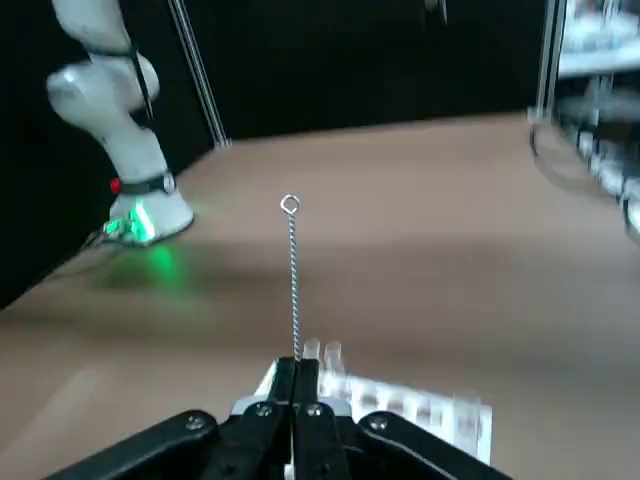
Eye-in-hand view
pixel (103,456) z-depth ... 90 mm
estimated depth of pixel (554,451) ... 386 mm
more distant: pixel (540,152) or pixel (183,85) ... pixel (183,85)
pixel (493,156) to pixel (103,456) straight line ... 1080 mm
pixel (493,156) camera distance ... 1007 mm
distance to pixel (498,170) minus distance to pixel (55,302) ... 152 mm
